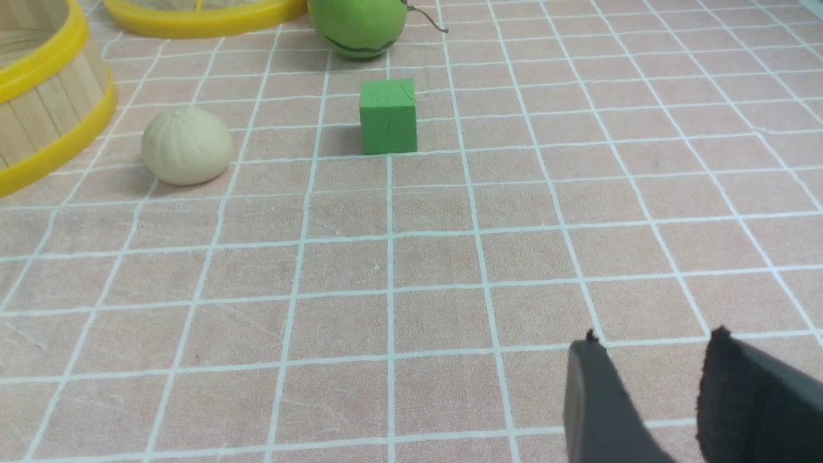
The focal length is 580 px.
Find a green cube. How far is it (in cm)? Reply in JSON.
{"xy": [387, 95], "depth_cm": 37.1}
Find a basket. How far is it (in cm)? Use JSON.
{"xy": [198, 20], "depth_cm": 50.9}
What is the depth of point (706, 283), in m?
0.294
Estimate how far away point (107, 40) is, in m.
0.518
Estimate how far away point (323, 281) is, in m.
0.303
